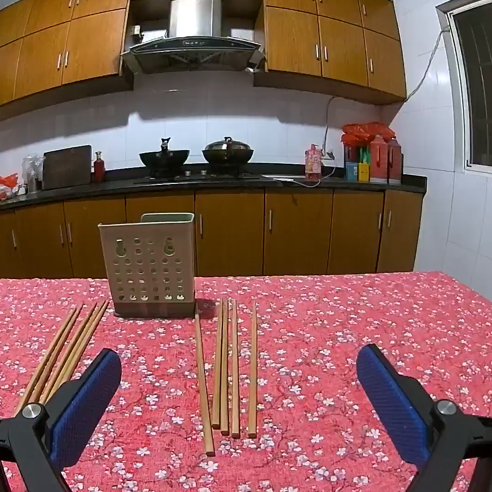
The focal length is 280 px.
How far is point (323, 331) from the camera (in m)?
0.384
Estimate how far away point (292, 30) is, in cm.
137.6
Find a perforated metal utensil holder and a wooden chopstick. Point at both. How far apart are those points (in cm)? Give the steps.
Perforated metal utensil holder: pixel (149, 256), depth ~ 38.2 cm
Wooden chopstick: pixel (197, 328), depth ~ 37.7 cm
Difference in the image plane ~ 12.1 cm
Depth difference = 38.2 - 37.7 = 0.5 cm
Total distance = sqrt(difference in the image plane**2 + depth difference**2) = sqrt(12.1**2 + 0.5**2) = 12.1 cm
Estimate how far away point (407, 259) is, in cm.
183.1
